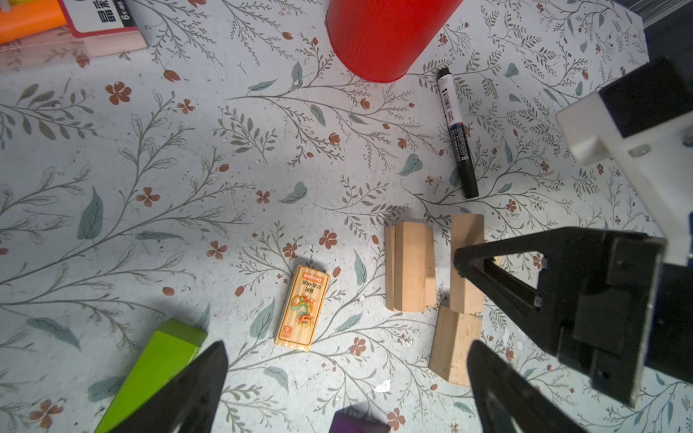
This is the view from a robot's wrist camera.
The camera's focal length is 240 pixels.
Q: Rotate the picture so its left edge becomes the top. Is the lime-green block at (157, 360) now above or below the dragon-printed block at (301, 309)?
A: Above.
Q: Which side of the dragon-printed block at (301, 309), left or right from the camera's view, can a gripper come in from sideways with no risk of bumping the lime-green block at (157, 360)?
A: Right.
